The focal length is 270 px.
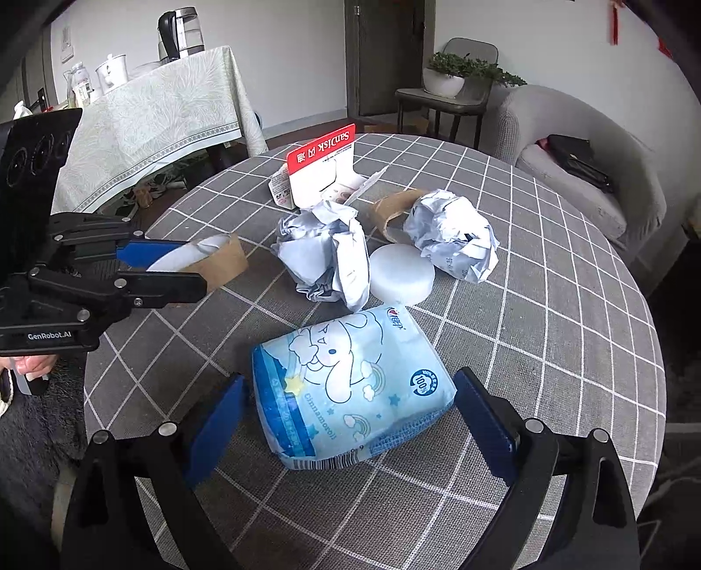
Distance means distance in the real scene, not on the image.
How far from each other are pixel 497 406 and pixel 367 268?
82mm

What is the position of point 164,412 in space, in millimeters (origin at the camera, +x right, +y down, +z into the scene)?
(-94, 60, 104)

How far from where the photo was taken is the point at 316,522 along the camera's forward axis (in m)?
0.078

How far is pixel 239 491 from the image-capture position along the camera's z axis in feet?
0.277

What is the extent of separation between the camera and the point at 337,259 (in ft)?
0.351

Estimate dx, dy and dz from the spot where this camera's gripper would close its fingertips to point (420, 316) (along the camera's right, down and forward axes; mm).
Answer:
(36, -26, 9)

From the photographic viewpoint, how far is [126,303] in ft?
0.311

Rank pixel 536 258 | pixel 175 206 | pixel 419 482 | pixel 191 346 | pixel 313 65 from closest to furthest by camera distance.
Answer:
pixel 419 482, pixel 191 346, pixel 536 258, pixel 175 206, pixel 313 65

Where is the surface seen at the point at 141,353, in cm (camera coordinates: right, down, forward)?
(-12.6, 3.5, 12.4)

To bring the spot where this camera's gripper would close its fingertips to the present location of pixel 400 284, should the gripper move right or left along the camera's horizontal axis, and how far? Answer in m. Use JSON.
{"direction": "right", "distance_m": 0.026}

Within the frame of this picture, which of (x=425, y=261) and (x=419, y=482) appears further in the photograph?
(x=425, y=261)

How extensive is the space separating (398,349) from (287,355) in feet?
0.148

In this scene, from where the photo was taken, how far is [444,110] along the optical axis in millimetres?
973

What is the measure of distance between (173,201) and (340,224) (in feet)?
5.352

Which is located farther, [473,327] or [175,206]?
[175,206]

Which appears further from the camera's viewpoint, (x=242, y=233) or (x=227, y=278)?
(x=242, y=233)

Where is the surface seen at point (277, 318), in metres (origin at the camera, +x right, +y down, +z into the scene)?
(-0.039, 0.012, 0.139)

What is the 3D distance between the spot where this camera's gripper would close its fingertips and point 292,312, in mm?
43

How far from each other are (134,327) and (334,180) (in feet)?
0.634

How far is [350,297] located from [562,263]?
0.176 meters

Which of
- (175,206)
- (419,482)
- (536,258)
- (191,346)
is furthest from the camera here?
(175,206)

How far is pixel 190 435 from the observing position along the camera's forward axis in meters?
0.065

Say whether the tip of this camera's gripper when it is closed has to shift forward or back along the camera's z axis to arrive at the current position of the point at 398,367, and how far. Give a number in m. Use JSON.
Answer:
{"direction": "back", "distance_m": 0.027}

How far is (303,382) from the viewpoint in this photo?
101 mm

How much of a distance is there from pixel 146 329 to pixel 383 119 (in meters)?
2.497

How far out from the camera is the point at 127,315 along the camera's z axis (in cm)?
9.9

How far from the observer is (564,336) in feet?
0.410
